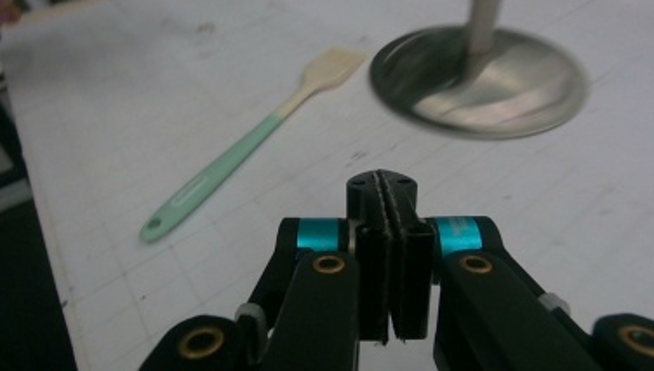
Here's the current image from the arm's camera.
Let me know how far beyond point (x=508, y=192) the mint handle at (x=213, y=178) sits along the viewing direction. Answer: 0.030 m
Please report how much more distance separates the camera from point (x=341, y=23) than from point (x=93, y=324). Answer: 0.175 m
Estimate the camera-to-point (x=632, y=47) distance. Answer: 0.267 m
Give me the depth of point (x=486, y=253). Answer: 0.071 m
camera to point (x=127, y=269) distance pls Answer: 0.182 m
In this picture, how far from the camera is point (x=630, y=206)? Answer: 0.175 m
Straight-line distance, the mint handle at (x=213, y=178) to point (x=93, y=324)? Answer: 0.091 m
